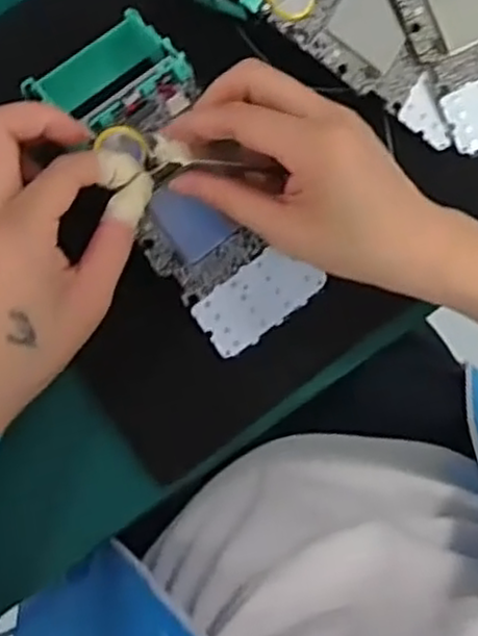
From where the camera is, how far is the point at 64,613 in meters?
0.450

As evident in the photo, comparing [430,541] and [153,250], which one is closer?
[153,250]

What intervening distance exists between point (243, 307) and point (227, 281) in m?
0.015

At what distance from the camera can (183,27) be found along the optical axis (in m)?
0.407

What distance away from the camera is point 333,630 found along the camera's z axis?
33.1 centimetres

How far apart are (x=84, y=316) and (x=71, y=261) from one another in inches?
0.94

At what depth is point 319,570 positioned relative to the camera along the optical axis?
0.384 metres

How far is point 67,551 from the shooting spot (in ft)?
1.268

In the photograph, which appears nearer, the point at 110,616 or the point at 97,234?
the point at 97,234

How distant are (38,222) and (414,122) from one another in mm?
203

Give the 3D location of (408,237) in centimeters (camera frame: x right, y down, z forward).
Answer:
(7.1, -3.6, 31.8)

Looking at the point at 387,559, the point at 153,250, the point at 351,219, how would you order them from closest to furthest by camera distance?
the point at 351,219, the point at 153,250, the point at 387,559

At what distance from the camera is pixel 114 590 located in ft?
1.473

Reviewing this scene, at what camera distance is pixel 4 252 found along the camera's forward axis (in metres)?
0.282

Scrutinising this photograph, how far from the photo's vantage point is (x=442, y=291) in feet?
1.074

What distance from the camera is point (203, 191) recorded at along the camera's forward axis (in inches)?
12.60

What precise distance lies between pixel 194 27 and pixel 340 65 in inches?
4.01

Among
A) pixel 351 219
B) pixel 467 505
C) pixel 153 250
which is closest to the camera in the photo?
pixel 351 219

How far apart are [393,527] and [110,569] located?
175 mm

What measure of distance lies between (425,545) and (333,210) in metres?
0.182

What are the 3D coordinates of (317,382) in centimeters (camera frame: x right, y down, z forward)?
(3.9, 3.0, 39.6)

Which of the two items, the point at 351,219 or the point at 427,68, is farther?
the point at 427,68

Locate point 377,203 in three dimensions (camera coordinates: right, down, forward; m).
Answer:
(0.057, -0.049, 0.308)
